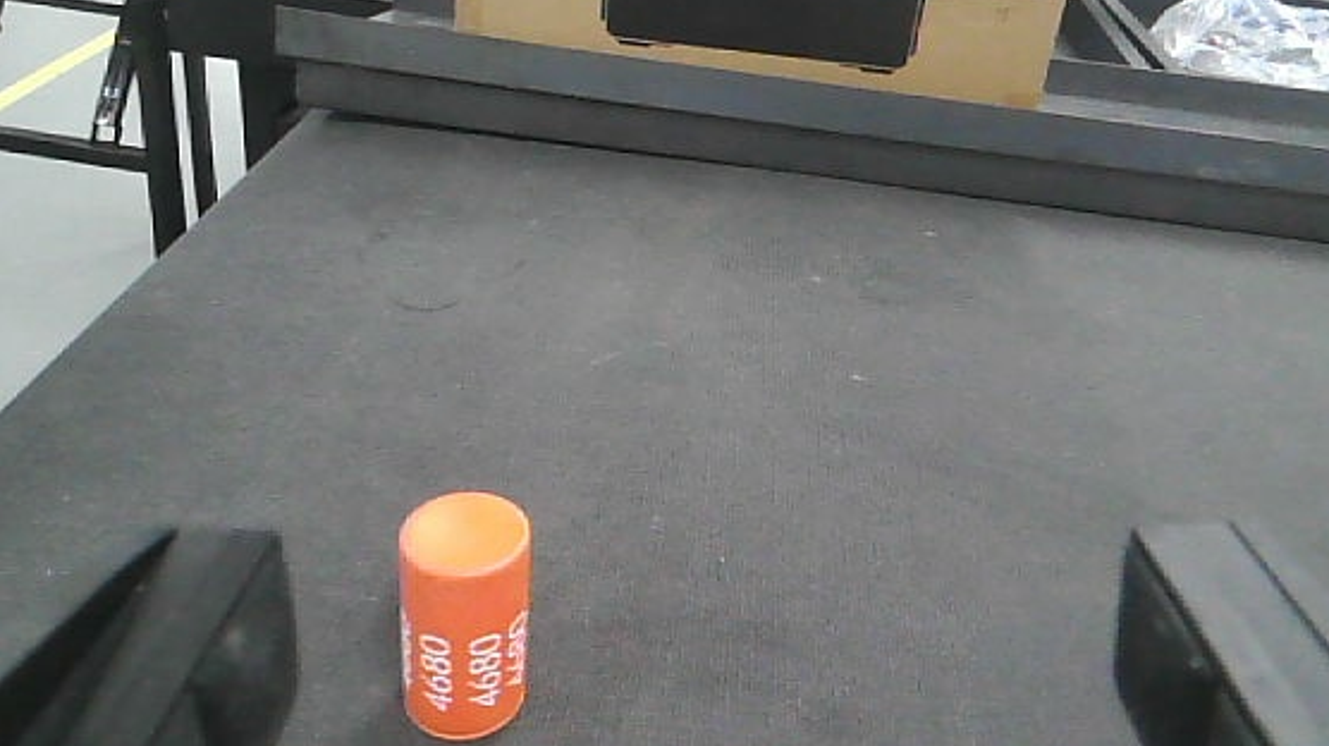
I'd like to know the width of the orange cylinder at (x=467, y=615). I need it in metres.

0.044 metres

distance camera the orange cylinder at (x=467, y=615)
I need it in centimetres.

40.0 centimetres

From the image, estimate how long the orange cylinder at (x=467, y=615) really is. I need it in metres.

0.088 metres

